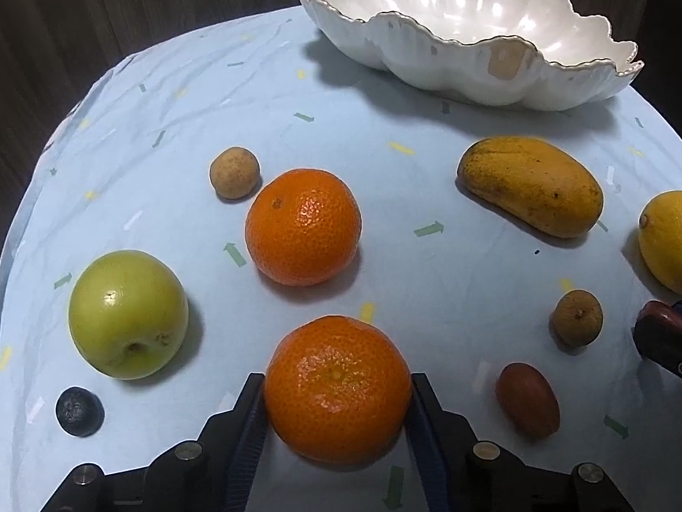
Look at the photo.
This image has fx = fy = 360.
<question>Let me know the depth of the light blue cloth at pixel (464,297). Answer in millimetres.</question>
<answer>Estimated at 143 millimetres.</answer>
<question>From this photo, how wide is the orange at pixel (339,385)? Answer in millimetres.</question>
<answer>Around 40 millimetres, I'd say.</answer>
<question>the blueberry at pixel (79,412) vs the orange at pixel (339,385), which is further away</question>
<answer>That's the blueberry.</answer>
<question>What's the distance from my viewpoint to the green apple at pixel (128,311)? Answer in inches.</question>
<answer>It's 4.2 inches away.</answer>
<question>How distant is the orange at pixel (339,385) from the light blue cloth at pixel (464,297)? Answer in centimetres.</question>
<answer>It's about 7.6 centimetres.</answer>
